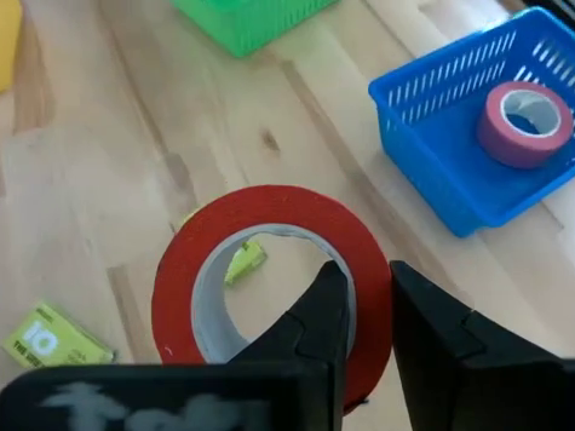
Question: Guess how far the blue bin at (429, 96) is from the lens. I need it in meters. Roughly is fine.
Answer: 0.28 m

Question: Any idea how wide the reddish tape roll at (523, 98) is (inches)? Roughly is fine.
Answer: 2 in

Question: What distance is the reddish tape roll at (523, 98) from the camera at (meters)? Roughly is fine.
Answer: 0.28 m

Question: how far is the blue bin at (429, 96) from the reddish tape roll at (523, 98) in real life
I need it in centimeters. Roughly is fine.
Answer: 7 cm

